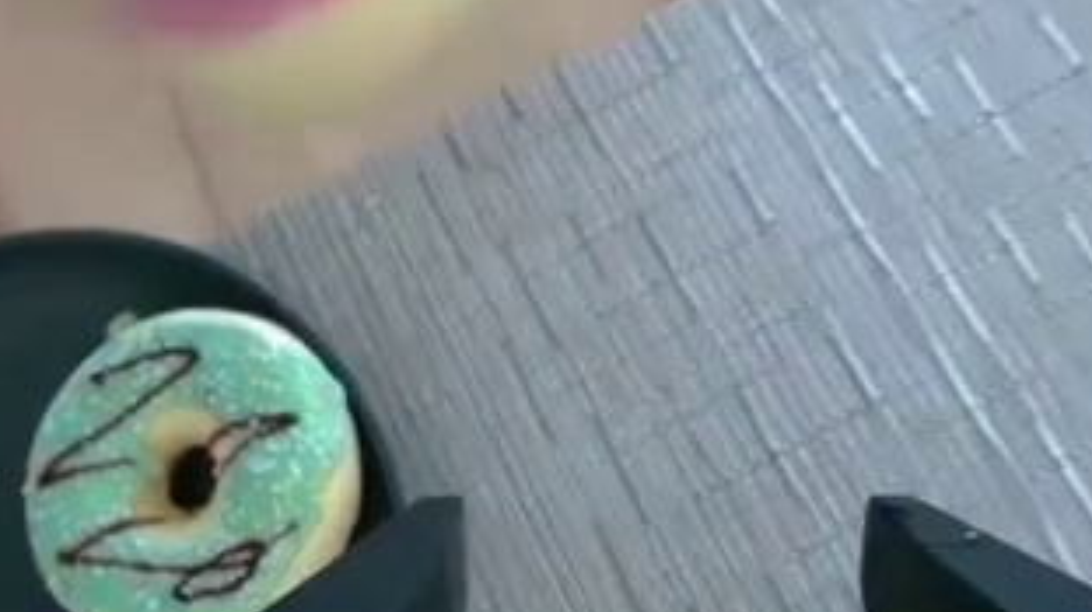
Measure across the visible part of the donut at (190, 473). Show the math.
Real span ~ 8.1 cm
Edge pixels: (63, 605), (313, 356)
Apparent span = sqrt((313 - 63)**2 + (605 - 356)**2) = 353 px
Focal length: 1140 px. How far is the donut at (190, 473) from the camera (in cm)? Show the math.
Distance from the camera = focal length * real span / apparent span = 1140 * 8.1 / 353 = 26.2 cm
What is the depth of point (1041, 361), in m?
0.291
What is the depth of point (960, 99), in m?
0.314
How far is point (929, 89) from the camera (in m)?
0.316
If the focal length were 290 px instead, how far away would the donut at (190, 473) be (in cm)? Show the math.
Distance from the camera = focal length * real span / apparent span = 290 * 8.1 / 353 = 6.7 cm
